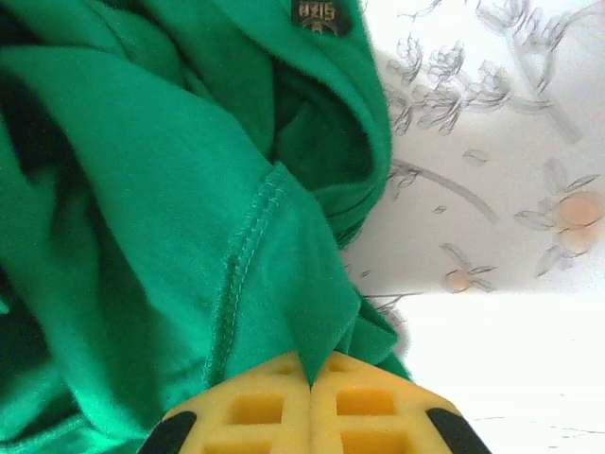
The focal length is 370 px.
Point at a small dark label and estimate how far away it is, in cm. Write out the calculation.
Position in the image: (319, 16)
Opposite edges: (292, 18), (349, 18)
Size in pixels = 349 − 292 = 57 px
Real size ≈ 1.8 cm
Distance from the camera = focal length × real size / size in pixels = 370 × 1.8 / 57 = 11.7 cm
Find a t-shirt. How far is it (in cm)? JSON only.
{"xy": [196, 146], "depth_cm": 10.2}
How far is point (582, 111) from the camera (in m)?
0.11
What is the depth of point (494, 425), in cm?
13.2
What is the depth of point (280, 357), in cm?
8.4
